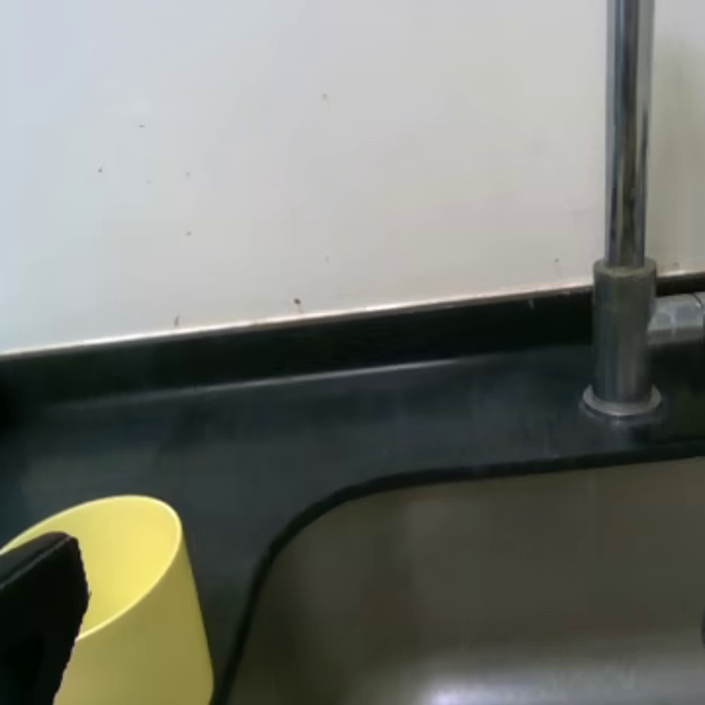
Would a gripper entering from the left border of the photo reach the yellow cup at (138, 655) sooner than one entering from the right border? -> Yes
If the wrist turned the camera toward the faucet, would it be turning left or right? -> Right
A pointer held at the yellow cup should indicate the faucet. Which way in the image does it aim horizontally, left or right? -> Right
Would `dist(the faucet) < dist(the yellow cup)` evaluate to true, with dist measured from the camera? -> No
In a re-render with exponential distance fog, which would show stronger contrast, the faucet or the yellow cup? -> The yellow cup
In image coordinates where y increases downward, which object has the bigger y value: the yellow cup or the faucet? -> The yellow cup
